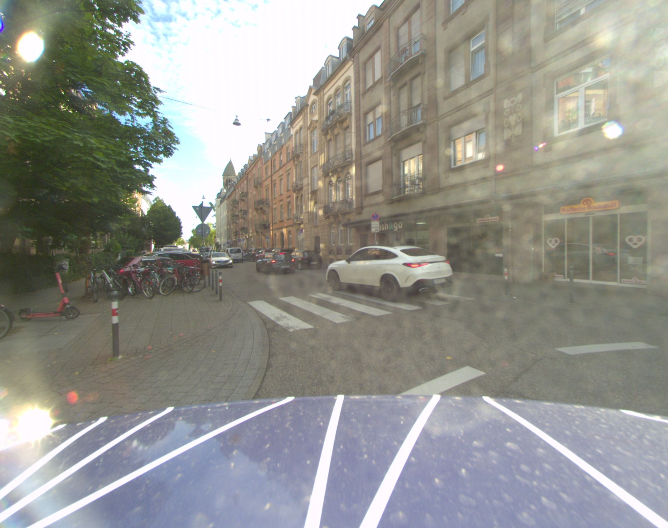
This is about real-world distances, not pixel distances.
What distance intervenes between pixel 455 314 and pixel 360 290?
9.92 ft

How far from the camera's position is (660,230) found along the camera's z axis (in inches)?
282

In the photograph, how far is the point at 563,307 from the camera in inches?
281

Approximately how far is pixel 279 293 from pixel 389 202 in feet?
30.3

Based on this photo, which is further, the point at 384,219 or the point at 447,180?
the point at 384,219

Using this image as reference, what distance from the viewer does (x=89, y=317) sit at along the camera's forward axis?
24.1ft

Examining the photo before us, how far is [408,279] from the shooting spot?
7321 millimetres

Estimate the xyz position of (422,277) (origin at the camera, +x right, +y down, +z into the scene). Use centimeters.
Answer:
(224, 33, 709)

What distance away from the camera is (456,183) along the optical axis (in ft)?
42.0

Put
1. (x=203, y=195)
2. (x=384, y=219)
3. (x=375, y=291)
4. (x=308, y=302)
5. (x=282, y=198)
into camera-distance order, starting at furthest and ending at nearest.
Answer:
1. (x=203, y=195)
2. (x=282, y=198)
3. (x=384, y=219)
4. (x=308, y=302)
5. (x=375, y=291)

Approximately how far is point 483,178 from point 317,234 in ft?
56.5

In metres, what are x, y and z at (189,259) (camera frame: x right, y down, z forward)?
(-7.72, -0.24, 15.45)

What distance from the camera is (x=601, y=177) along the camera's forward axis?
26.9 ft

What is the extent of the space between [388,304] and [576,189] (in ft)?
20.1

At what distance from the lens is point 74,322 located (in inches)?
253

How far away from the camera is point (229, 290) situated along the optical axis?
12.7 meters

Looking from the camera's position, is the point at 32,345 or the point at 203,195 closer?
the point at 32,345

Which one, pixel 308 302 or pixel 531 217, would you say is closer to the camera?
pixel 308 302

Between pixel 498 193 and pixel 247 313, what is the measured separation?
1034cm

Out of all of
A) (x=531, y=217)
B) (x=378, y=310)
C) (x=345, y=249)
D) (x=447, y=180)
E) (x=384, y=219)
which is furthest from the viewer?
(x=345, y=249)

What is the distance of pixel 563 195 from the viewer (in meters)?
8.16

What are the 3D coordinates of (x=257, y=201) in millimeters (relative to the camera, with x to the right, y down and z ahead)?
(-13163, -10833, 48880)

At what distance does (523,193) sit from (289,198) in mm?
26773
